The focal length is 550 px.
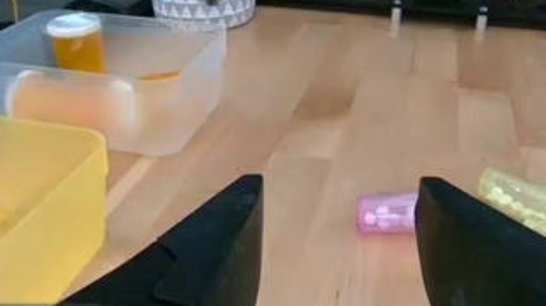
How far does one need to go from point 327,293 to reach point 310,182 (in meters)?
0.103

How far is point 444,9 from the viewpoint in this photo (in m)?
0.688

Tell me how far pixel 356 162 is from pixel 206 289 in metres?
0.355

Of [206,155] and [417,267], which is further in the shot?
[206,155]

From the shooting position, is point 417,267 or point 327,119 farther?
point 327,119

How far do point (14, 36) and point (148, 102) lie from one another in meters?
0.163

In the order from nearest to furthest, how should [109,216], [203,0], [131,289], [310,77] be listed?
[131,289]
[109,216]
[310,77]
[203,0]

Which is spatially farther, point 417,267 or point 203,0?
point 203,0

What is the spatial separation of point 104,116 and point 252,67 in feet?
0.656

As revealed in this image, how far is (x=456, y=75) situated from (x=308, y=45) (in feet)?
0.557

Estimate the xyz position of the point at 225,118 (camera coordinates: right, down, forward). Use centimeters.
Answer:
(-4.0, -3.0, 47.4)

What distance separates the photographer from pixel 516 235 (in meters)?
0.078

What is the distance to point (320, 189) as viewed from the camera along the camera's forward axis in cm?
38.7

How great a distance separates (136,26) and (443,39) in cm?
35.3

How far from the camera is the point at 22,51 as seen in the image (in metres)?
0.470

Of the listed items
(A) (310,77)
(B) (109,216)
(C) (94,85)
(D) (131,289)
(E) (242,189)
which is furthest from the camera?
(A) (310,77)

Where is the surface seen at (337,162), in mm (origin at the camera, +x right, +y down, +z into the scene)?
(49, 6, 414)

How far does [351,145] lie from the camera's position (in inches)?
17.15

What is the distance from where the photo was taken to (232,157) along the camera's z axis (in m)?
0.421

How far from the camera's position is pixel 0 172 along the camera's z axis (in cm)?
36.1

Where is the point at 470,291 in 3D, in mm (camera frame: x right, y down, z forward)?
(29, 20, 80)

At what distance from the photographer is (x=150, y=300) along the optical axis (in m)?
0.063

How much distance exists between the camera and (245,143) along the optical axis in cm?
43.8
